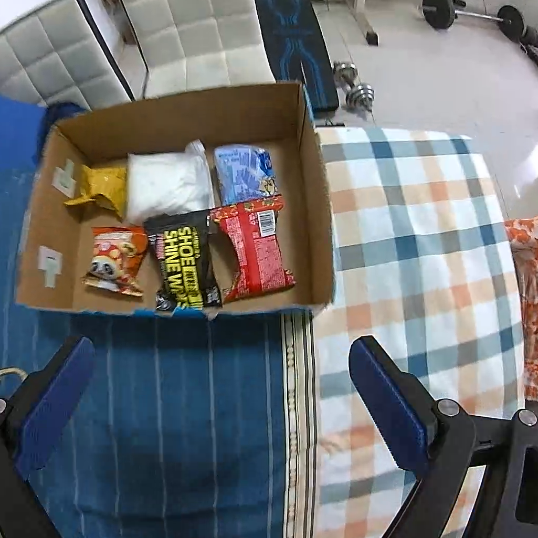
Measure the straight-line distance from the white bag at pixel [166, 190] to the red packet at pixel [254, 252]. Around 5.4 in.
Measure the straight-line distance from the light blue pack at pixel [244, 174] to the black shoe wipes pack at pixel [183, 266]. Around 5.3 in.
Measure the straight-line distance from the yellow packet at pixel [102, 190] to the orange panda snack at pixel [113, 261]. Around 4.7 in.
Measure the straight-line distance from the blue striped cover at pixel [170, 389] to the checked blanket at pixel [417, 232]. Around 14.0 in.
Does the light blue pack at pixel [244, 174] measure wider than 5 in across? Nope.
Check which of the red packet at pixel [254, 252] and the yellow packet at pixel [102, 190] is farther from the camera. The yellow packet, it's more distant.
